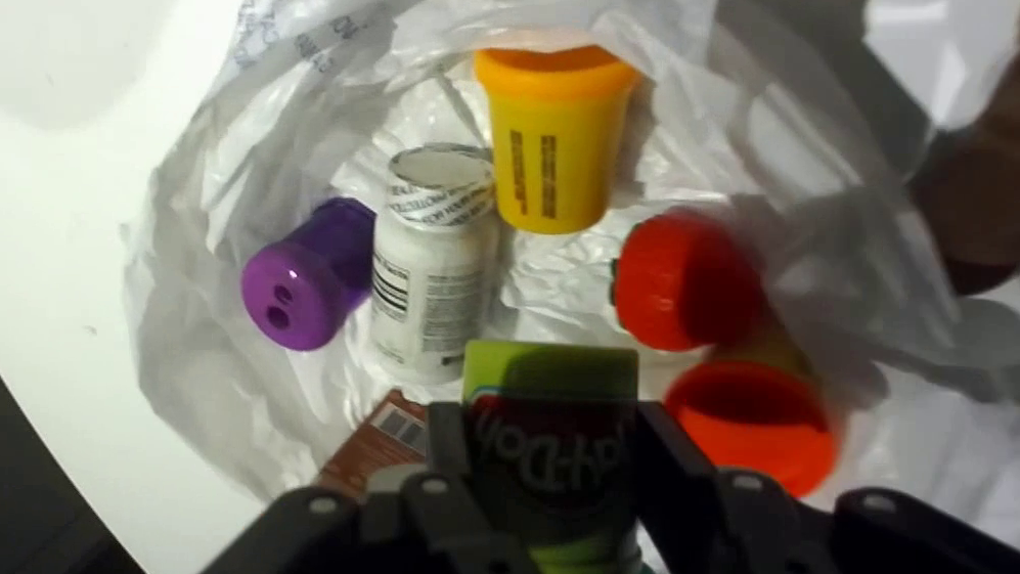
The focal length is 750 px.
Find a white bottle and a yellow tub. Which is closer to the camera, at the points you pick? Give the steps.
White bottle: pixel (435, 271), depth ≈ 26.7 cm
Yellow tub: pixel (557, 157), depth ≈ 22.4 cm
Depths: 22.4 < 26.7
Closer to the camera: yellow tub
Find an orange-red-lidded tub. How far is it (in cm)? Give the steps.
Location: (760, 435)
Edges: (711, 352), (818, 485)
Span in the image = √((818 − 711)² + (485 − 352)²) = 171 px
Actual span ≈ 5.0 cm
Depth = focal length × actual span / span in the image = 750 × 5.0 / 171 = 21.9 cm
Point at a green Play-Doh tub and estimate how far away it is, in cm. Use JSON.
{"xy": [516, 368], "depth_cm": 15.9}
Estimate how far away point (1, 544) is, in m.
2.15
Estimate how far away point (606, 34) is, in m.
0.18
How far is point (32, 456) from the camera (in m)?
2.22
